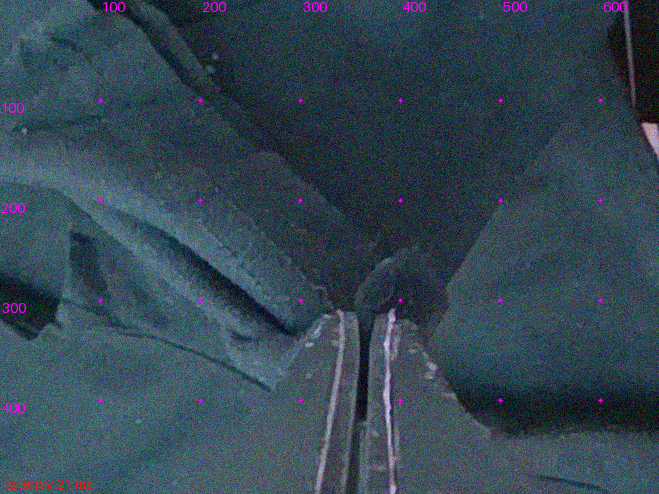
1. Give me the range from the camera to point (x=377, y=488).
About 84mm.
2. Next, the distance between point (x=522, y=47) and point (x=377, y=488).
I get 187mm.
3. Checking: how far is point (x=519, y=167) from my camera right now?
About 260mm.
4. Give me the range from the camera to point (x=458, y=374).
277mm from the camera.
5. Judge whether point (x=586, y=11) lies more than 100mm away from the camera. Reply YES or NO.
YES
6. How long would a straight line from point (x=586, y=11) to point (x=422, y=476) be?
Close to 184mm.
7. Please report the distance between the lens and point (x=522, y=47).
I'd say 251mm.
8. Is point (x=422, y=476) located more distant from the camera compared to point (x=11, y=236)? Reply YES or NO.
NO
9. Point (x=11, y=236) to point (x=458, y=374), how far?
roughly 177mm
